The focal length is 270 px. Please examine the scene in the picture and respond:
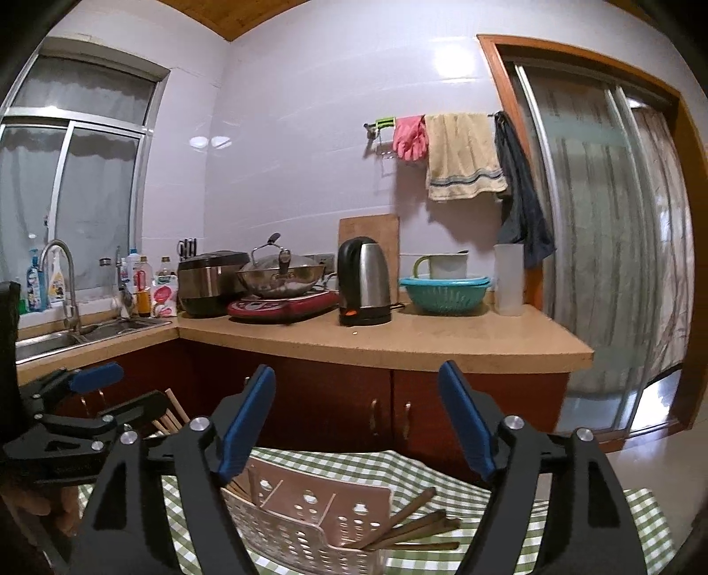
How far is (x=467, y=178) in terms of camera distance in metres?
0.826

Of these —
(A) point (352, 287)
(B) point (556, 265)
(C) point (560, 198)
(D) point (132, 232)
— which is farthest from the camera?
(D) point (132, 232)

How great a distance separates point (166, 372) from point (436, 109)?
4.677 ft

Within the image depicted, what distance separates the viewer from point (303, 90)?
109.9 centimetres

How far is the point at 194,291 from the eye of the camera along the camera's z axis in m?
0.870

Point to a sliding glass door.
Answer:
(611, 266)

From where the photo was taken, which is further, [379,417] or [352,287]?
[352,287]

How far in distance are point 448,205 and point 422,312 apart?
440 millimetres

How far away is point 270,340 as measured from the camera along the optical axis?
607 mm

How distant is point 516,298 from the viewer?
2.304 feet

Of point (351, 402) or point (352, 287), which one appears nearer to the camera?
point (351, 402)

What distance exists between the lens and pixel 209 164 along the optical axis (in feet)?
4.532

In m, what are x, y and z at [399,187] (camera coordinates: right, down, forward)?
(0.174, -0.443, 1.012)

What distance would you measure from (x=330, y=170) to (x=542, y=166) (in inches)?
37.06

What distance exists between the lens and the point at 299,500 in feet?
0.796

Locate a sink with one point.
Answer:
(67, 336)

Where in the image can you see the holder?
[310, 544]

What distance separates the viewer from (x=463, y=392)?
0.098 meters

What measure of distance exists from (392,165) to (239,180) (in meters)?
0.847

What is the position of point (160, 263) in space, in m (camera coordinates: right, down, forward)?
(-0.928, -0.166, 1.043)

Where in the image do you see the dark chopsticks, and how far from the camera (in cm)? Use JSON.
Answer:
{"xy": [412, 527], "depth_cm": 11.8}
